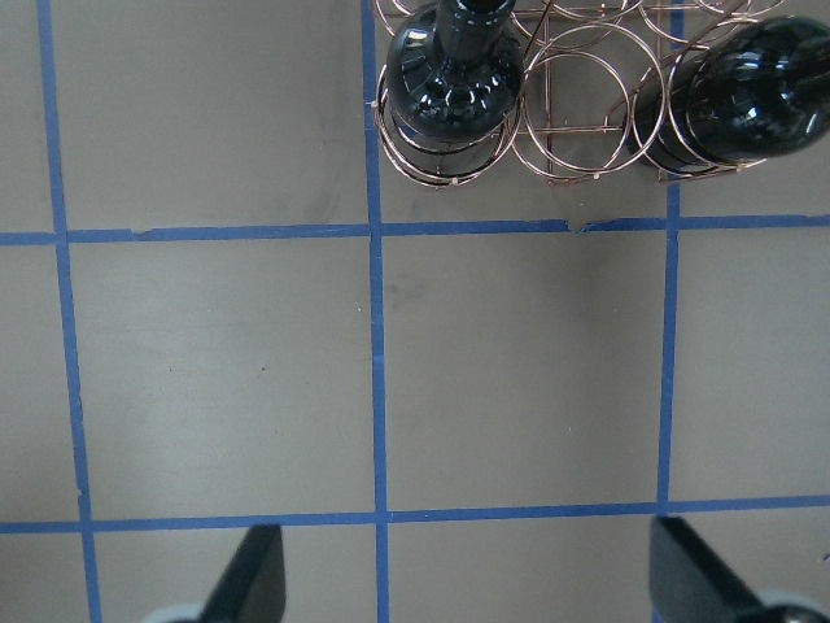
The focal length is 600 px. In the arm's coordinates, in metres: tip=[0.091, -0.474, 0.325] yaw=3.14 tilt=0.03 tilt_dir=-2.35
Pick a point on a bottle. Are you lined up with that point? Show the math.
Bottle: at (454, 59)
Where the gripper would land: (426, 354)
Gap right in the image ≈ 0.009 m
Gap up in the image ≈ 0.162 m
Image right, in the arm's axes = (cos(yaw), sin(yaw)) = (cos(3.14), sin(3.14)) = (-1.000, 0.002)
Image up, in the arm's axes = (-sin(yaw), cos(yaw)) = (-0.002, -1.000)
Move = gap right × image right + gap up × image up = 0.009 × (-1.000, 0.002) + 0.162 × (-0.002, -1.000) = (-0.009, -0.162) m
Target = tip + move = (0.091, -0.474) + (-0.009, -0.162) = (0.082, -0.636) m
Distance to move = √((-0.009)² + (-0.162)²) = 0.162 m
Lined up (within 0.02 m)? 0.162 ≥ 0.02, so no
